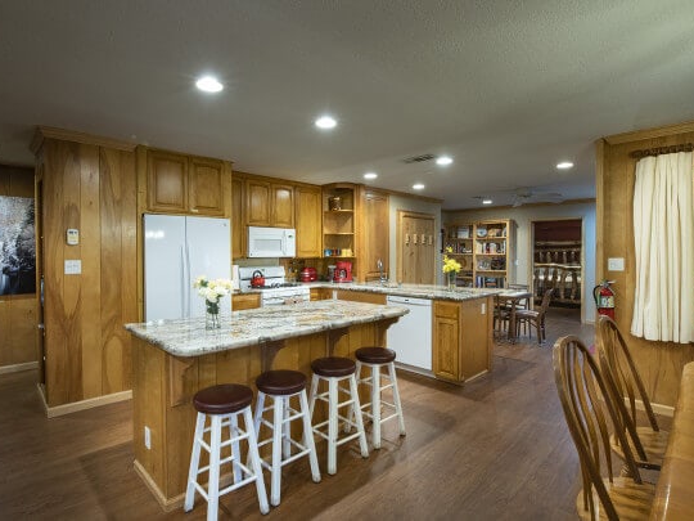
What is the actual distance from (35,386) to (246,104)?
139 inches

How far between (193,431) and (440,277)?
6.61 metres

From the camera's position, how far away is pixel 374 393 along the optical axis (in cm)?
265

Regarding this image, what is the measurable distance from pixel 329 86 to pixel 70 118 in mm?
2014

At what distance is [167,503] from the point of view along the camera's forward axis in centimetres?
197

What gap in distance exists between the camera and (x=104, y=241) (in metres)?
3.35

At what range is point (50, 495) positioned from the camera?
204 cm

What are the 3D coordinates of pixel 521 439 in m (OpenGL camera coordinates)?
(1.22, -1.27, -2.86)

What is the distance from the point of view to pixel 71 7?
154cm

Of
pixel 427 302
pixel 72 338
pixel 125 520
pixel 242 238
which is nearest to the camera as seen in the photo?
pixel 125 520

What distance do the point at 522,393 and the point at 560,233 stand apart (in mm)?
6647

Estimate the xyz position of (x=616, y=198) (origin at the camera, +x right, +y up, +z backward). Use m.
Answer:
(2.36, 0.54, -3.61)

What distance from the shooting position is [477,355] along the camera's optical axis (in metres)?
4.18

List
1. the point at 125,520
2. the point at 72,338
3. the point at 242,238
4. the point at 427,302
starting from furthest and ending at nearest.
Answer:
1. the point at 242,238
2. the point at 427,302
3. the point at 72,338
4. the point at 125,520

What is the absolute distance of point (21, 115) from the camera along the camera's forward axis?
105 inches

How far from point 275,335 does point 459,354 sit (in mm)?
2405

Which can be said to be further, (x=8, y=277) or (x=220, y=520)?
(x=8, y=277)

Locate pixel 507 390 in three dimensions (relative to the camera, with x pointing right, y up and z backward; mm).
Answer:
(1515, -1245, -3844)

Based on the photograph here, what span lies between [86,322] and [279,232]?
2.61 metres

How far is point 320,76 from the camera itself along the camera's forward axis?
226 cm

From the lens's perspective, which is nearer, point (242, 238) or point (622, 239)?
point (622, 239)

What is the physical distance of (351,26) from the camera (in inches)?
69.9

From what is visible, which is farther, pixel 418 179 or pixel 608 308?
pixel 418 179
